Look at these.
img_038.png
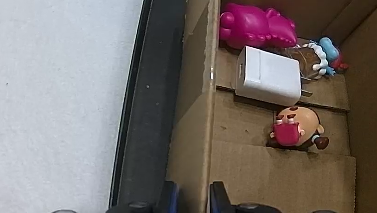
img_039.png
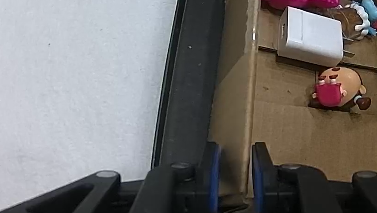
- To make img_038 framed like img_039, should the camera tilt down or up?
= down
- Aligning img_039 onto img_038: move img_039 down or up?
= down
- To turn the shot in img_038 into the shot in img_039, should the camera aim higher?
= no
